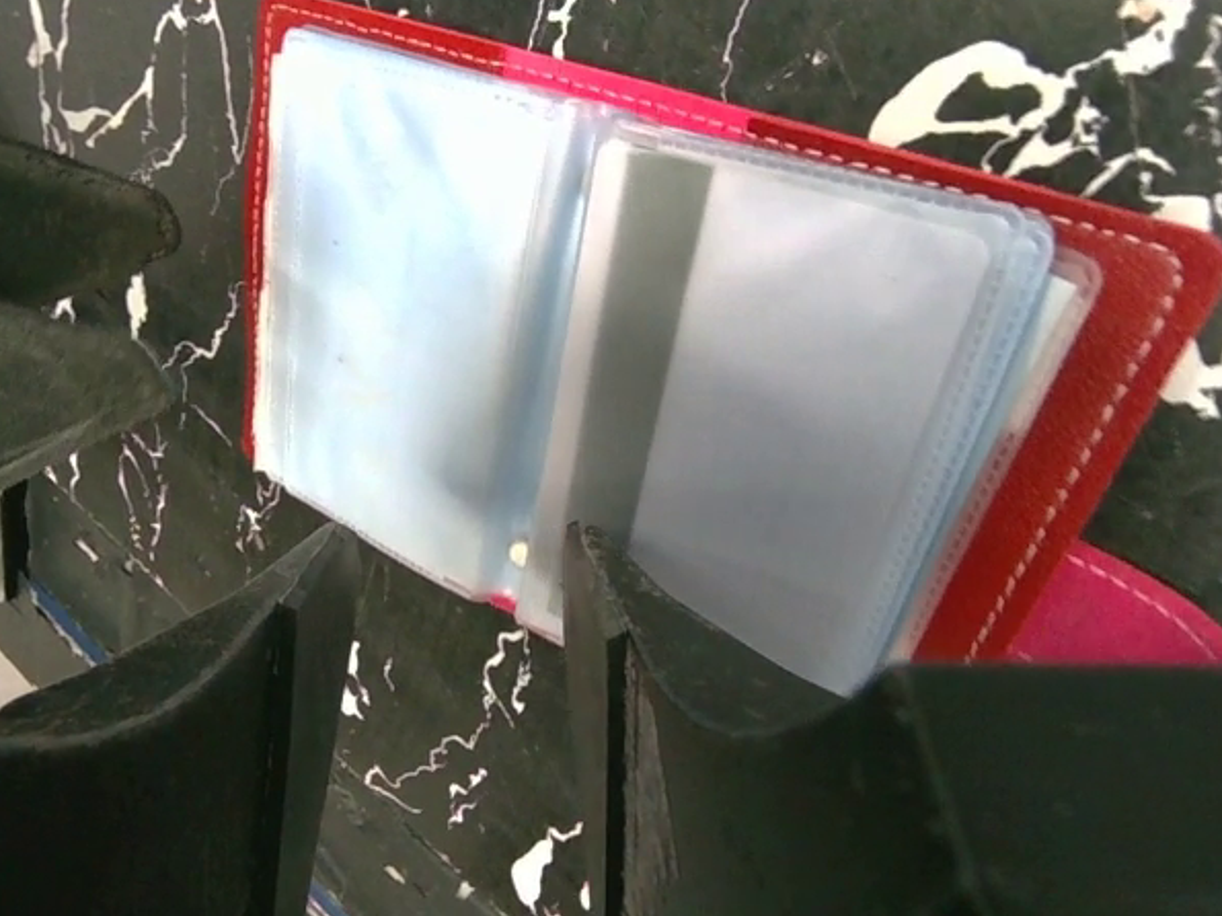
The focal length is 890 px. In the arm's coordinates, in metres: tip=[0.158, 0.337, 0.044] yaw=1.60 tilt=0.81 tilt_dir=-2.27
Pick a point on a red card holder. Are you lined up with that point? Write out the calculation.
Red card holder: pixel (1161, 259)
Spot straight below the gripper: (522, 503)
Gap right in the picture ~ 0.086 m
Gap up in the picture ~ 0.053 m
Picture right, in the arm's axes = (cos(yaw), sin(yaw)) = (cos(1.60), sin(1.60)) = (-0.029, 1.000)
Picture up, in the arm's axes = (-sin(yaw), cos(yaw)) = (-1.000, -0.029)
Move = gap right * picture right + gap up * picture up = 0.086 * (-0.029, 1.000) + 0.053 * (-1.000, -0.029) = (-0.055, 0.084) m
Goal = tip + move = (0.158, 0.337) + (-0.055, 0.084) = (0.103, 0.421) m
Distance to move = sqrt((-0.055)**2 + 0.084**2) = 0.100 m
Lined up (within 0.02 m)? 0.100 >= 0.02, so no
